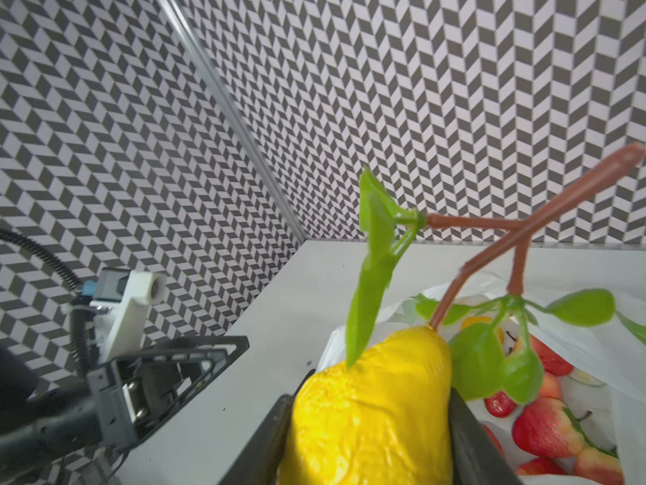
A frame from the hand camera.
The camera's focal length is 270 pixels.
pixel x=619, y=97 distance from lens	0.344 m
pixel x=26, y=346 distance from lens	0.548 m
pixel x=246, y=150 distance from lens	0.815 m
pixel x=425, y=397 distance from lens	0.074 m
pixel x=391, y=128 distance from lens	0.542 m
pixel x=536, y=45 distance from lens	0.362 m
